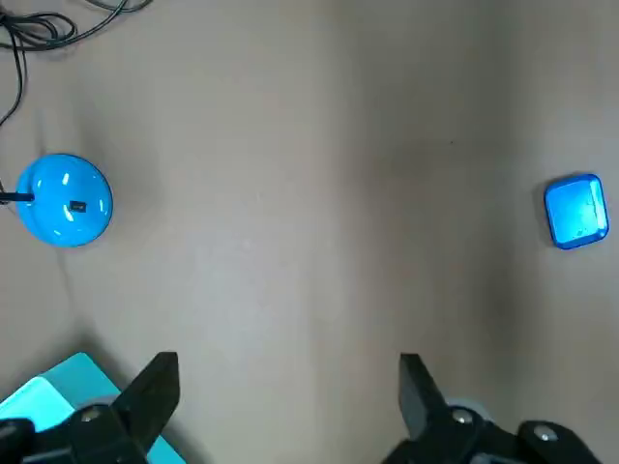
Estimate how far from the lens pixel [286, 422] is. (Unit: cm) About 63 centimeters
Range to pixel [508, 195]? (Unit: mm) About 579 millimeters
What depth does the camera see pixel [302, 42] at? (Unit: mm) About 544 millimeters
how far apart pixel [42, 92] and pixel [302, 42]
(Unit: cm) About 39 centimeters
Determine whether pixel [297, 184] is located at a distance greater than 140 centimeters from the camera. No
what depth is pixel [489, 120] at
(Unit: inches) About 22 inches
